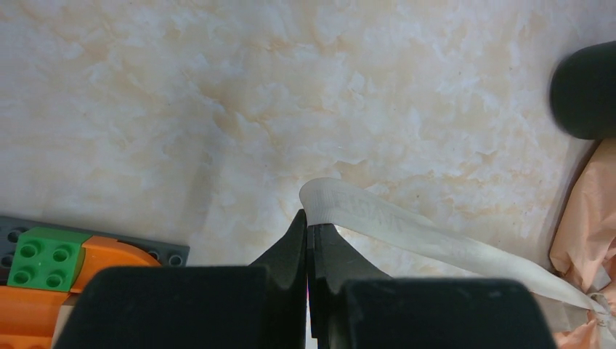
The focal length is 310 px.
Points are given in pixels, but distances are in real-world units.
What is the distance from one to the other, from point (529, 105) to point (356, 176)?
21.1 centimetres

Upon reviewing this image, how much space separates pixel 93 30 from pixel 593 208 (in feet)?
1.57

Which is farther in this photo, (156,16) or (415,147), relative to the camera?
(415,147)

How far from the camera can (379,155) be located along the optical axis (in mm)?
280

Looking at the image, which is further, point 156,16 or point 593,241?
point 593,241

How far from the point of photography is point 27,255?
0.604 ft

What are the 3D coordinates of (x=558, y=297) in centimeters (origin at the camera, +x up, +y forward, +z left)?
(-12.3, 31.0, -24.6)

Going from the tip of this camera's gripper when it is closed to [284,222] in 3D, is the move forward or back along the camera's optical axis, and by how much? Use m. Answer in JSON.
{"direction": "forward", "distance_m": 0.110}

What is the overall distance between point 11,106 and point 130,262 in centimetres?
12.5

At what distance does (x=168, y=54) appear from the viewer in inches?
8.76

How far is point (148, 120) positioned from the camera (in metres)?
0.22

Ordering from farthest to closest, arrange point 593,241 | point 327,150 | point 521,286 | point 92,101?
point 593,241, point 327,150, point 92,101, point 521,286

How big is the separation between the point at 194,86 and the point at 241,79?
0.04 m

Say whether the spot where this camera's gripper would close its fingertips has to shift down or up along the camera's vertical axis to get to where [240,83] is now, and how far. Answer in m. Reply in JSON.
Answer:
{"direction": "up", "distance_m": 0.088}

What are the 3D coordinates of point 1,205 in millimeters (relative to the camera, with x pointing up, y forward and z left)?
(-20, 201, 202)

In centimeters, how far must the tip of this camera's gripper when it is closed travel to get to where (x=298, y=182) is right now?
11.2

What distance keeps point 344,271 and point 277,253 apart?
0.89 inches

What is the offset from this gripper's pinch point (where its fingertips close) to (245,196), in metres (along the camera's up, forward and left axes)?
(0.002, 0.099, 0.053)

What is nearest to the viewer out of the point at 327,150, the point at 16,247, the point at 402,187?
the point at 16,247

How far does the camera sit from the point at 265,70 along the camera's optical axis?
0.799 ft

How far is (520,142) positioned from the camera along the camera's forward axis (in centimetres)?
32.8

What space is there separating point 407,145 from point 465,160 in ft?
0.22

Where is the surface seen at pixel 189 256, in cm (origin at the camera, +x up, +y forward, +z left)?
(-6.3, 24.0, 9.5)

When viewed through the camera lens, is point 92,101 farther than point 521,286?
Yes

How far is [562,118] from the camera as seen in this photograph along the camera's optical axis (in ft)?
1.09

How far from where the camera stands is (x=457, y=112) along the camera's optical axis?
301mm

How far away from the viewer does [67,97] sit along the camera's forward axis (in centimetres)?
20.7
